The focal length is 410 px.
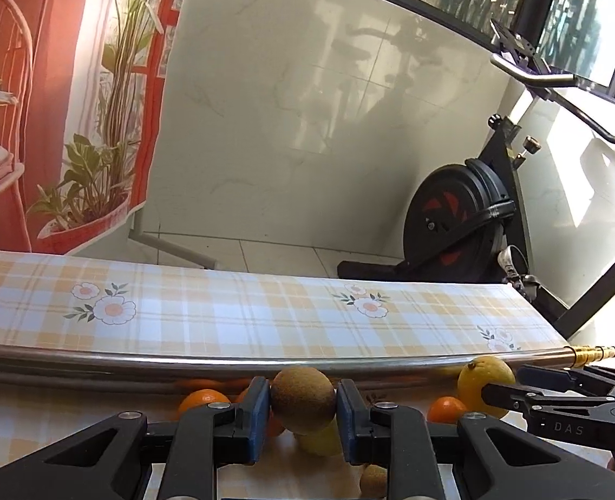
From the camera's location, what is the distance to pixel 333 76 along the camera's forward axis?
1.282 meters

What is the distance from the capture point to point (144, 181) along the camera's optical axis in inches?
43.82

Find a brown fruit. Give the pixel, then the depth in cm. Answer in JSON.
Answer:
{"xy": [303, 400], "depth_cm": 13.7}

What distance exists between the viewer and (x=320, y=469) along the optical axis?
0.804ft

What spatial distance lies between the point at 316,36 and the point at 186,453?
1.344 metres

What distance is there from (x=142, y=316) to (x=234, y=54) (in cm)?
105.7

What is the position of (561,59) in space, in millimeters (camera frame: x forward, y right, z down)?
(1301, 1039, -816)

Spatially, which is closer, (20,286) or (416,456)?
(416,456)

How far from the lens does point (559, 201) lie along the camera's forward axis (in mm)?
1185

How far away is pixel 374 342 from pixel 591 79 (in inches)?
58.42

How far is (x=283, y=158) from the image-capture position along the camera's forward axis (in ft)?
4.536

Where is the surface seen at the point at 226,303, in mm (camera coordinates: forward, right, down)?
(380, -78, 50)

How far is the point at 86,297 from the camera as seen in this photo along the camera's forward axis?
0.325 meters

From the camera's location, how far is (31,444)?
0.620 feet

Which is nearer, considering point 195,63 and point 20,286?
point 20,286

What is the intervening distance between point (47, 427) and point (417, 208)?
1.394 metres

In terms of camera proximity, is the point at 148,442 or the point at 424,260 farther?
the point at 424,260

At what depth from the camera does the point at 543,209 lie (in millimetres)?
1234
